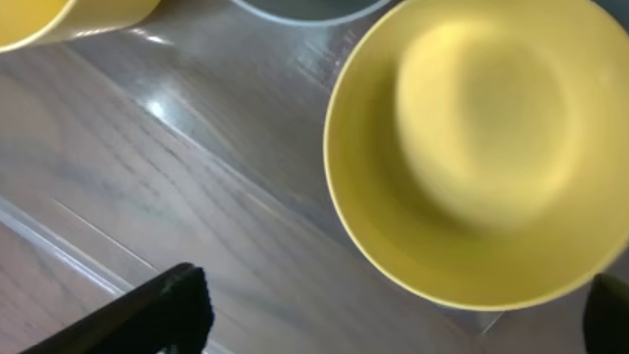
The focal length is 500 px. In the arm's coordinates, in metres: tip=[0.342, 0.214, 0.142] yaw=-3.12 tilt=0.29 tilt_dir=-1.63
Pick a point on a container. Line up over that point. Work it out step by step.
Container: at (127, 140)
Where the gripper would land: (384, 155)
Error right in the picture ~ -0.127 m
Error up in the picture ~ 0.008 m
Picture right, in the arm's axes = (cos(yaw), sin(yaw)) = (cos(-3.12), sin(-3.12)) = (-1.000, -0.022)
Picture up, in the arm's axes = (-sin(yaw), cos(yaw)) = (0.022, -1.000)
Move = error right * picture right + error up * picture up = -0.127 * (-1.000, -0.022) + 0.008 * (0.022, -1.000) = (0.127, -0.005) m
Target = tip + move = (0.342, 0.214) + (0.127, -0.005) = (0.469, 0.209) m
Distance to move = sqrt(0.127**2 + (-0.005)**2) = 0.127 m
Lined up already (within 0.02 m)? 0.127 >= 0.02, so no
